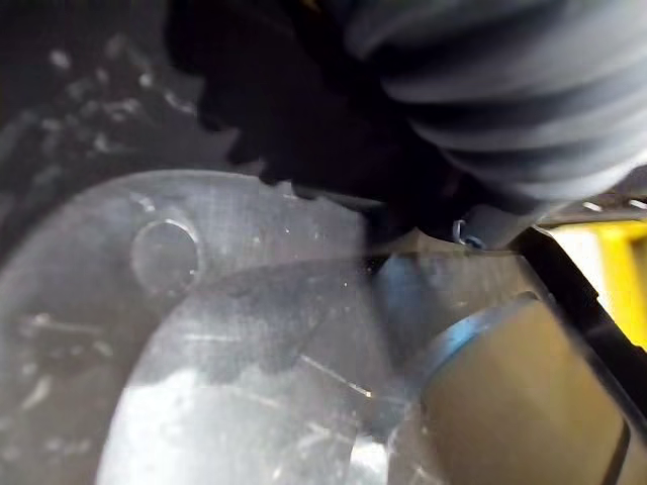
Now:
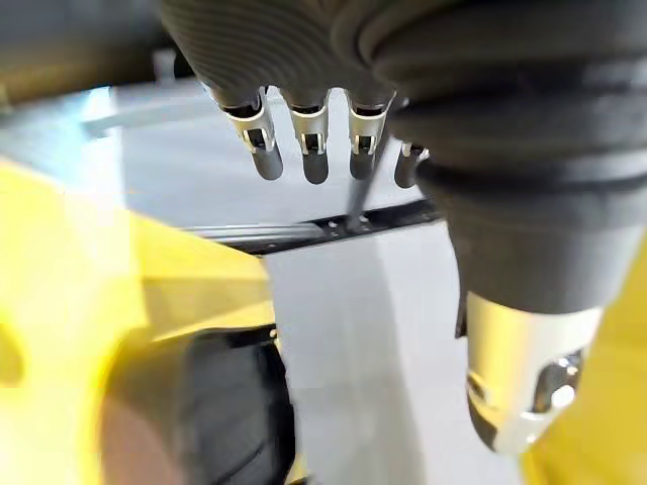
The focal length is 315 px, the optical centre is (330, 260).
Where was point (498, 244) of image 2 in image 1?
on the gripper
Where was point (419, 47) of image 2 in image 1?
on the gripper
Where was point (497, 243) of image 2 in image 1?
on the gripper
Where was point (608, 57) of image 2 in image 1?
moved
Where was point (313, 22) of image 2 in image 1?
moved
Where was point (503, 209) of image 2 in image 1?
on the gripper
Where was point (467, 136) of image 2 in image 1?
on the gripper
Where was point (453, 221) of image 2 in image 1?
on the gripper
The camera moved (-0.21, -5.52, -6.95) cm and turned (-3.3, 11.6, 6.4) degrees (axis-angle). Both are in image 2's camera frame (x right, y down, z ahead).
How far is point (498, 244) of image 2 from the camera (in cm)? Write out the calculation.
Same point in image 1: it moves with the camera, so can't triangulate
Depth ≈ 6.1 cm
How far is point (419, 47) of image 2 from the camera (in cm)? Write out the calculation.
Same point in image 1: it moves with the camera, so can't triangulate
Depth ≈ 5.3 cm
